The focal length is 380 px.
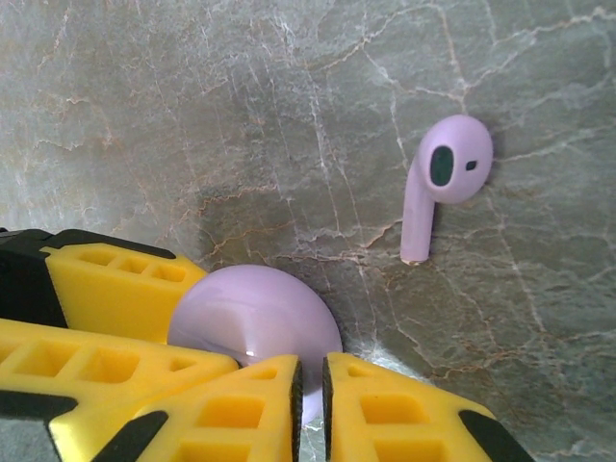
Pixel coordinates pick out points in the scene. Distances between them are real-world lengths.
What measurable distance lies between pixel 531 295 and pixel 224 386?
62 mm

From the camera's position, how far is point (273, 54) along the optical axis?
0.317ft

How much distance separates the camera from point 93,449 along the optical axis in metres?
0.069

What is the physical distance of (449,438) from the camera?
0.056 meters

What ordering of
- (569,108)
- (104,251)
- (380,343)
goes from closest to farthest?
1. (569,108)
2. (380,343)
3. (104,251)

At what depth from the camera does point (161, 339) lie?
115 millimetres

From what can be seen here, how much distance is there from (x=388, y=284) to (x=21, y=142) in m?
0.259

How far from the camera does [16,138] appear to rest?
24.2cm

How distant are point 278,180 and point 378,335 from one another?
0.165ft

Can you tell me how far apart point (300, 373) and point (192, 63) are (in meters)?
0.097

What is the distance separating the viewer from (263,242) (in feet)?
0.386

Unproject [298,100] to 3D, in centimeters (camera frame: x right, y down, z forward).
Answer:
(-0.3, -3.2, 9.5)

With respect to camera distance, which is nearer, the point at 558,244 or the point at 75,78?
the point at 558,244

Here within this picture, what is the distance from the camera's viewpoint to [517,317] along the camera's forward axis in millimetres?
75

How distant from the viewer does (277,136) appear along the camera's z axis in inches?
4.05

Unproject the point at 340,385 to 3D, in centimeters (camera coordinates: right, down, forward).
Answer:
(0.5, 3.0, 7.2)

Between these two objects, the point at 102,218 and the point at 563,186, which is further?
the point at 102,218

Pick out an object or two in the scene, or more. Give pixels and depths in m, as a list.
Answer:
- grey marbled worktop [192,95]: 0.121 m
- case [252,313]: 0.096 m
